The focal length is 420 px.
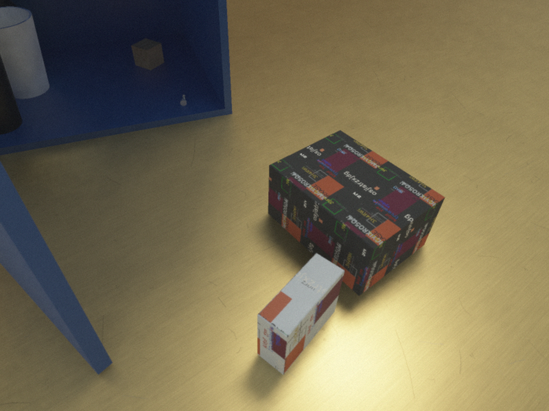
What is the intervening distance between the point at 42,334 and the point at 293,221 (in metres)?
0.264

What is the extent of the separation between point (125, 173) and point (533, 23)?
0.957 m

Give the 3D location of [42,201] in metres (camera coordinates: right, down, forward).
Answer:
(-0.278, -0.005, 0.501)

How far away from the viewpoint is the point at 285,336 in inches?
12.32

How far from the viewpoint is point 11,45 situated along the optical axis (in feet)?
1.896

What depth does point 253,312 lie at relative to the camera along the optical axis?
1.317 ft

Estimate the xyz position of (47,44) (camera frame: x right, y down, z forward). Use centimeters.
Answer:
(-41.2, -29.4, 75.7)

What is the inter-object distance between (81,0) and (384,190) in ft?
2.121

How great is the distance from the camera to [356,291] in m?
0.417

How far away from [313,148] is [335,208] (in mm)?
96

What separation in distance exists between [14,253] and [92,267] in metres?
0.177

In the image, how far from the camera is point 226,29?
554 mm

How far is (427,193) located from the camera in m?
0.417

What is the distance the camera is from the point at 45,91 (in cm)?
65.6

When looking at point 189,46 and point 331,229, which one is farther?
point 189,46

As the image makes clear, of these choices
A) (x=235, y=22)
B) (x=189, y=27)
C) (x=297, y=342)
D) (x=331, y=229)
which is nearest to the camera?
(x=297, y=342)

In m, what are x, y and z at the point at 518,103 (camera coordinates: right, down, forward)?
(0.406, -0.170, 0.693)

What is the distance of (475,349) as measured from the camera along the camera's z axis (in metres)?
0.381

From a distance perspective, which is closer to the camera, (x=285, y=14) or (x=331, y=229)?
(x=331, y=229)

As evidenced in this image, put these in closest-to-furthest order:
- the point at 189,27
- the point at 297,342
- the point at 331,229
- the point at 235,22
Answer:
the point at 297,342
the point at 331,229
the point at 189,27
the point at 235,22

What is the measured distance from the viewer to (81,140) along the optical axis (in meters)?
0.586

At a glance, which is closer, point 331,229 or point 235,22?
point 331,229

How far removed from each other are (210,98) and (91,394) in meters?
0.455
